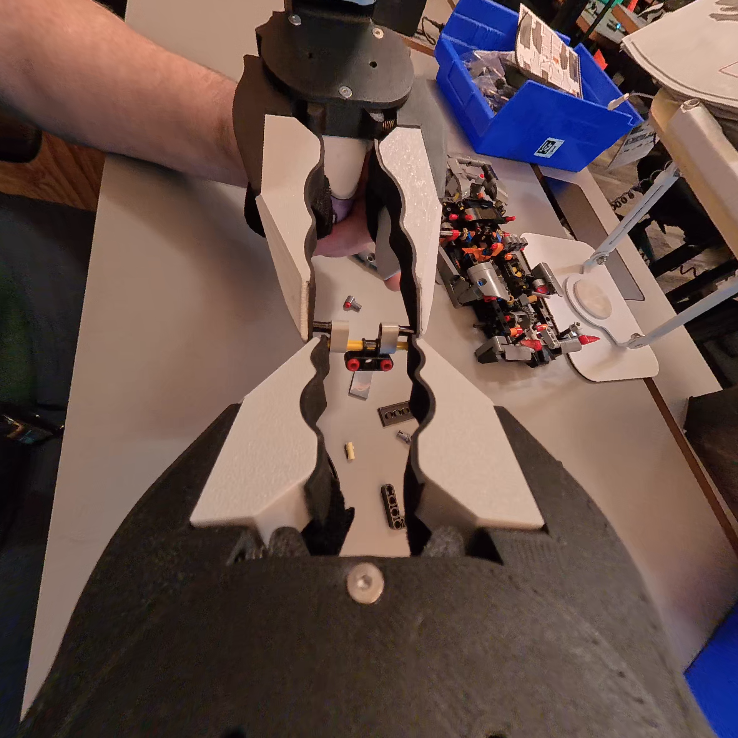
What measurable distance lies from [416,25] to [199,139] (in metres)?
0.566

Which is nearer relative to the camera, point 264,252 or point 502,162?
point 264,252

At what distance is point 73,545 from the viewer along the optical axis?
0.165m

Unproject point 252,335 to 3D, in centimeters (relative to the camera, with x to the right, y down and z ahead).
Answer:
(-9.3, -2.7, 24.6)

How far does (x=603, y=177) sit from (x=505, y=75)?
297.6 cm

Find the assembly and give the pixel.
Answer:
[365,339]

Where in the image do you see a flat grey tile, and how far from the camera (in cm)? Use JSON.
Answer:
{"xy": [361, 385], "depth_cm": 25.8}

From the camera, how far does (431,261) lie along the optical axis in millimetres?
145

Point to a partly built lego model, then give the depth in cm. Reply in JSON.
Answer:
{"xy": [503, 287], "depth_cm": 30.0}

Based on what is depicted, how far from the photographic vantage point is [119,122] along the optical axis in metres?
0.234

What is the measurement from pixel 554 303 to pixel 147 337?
1.417 ft

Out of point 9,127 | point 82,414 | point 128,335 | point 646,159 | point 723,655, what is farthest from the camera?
point 646,159

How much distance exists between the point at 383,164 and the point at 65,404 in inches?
11.22

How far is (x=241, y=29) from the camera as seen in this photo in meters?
0.402

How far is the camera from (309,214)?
133 mm

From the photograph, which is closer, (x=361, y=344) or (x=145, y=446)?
(x=361, y=344)

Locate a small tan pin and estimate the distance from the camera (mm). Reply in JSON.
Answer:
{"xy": [350, 451], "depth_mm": 231}

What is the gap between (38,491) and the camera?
214mm

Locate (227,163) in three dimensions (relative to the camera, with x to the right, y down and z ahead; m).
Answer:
(-0.111, -0.161, 0.243)

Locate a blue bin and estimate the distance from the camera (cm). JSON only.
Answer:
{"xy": [531, 103], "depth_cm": 42.3}

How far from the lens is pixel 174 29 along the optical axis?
0.356m

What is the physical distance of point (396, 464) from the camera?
0.244m

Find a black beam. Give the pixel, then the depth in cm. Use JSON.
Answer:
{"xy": [393, 507], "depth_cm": 22.2}
